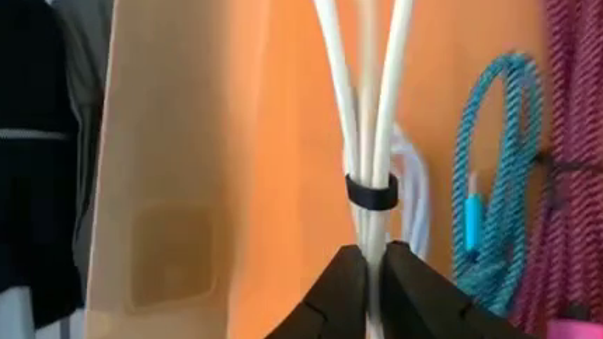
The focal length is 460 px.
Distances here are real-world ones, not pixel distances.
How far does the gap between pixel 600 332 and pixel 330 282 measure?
87 millimetres

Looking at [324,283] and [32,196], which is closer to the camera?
[324,283]

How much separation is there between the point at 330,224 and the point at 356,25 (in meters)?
0.080

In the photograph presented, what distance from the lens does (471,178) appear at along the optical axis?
14.8 cm

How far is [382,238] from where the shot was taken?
95 millimetres

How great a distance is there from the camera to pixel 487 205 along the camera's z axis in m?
0.143

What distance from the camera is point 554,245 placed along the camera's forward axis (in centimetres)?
12.5

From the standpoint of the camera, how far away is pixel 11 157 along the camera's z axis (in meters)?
0.458

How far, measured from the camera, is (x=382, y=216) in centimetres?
9.4

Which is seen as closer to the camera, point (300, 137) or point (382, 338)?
point (382, 338)

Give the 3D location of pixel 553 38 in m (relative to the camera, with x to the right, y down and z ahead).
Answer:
(0.077, -0.040, 0.134)

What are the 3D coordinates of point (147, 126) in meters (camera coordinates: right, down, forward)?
(-0.060, -0.017, 0.183)

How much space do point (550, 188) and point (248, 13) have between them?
0.151 m

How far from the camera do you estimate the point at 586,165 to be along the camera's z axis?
123 mm

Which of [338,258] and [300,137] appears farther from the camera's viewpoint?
[300,137]

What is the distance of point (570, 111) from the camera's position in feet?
0.416

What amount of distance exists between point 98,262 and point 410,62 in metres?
0.137
